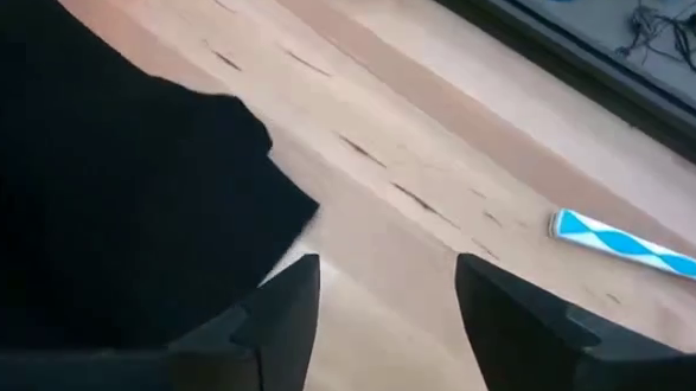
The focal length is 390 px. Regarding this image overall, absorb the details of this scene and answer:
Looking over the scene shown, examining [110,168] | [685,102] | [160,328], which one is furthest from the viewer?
[685,102]

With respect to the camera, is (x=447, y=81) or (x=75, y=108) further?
(x=447, y=81)

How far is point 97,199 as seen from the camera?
182mm

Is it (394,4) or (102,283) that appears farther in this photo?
(394,4)

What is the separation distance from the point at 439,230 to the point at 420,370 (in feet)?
0.220

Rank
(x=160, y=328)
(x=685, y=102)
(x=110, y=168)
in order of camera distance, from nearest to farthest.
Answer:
1. (x=160, y=328)
2. (x=110, y=168)
3. (x=685, y=102)

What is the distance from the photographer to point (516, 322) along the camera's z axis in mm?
74

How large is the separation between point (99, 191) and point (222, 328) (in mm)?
158

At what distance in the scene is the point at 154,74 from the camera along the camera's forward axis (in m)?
0.214

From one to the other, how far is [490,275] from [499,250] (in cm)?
11.7

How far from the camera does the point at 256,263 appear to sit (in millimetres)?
179

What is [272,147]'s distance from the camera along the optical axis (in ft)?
0.668

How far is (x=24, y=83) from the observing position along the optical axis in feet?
0.657

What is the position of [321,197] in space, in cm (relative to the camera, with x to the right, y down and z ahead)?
(-1.3, 0.1, 19.6)

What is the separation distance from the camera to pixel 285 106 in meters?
0.214

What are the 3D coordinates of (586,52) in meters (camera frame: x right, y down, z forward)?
(0.147, -0.088, 0.237)

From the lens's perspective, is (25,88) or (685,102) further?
(685,102)

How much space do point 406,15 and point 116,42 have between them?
174 millimetres

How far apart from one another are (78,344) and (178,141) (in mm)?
101

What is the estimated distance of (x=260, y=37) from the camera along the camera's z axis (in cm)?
23.1

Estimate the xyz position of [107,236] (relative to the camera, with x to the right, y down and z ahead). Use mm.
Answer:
(-111, 19, 176)

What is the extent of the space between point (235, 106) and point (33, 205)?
0.105 m

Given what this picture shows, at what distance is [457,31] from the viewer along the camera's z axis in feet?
0.817
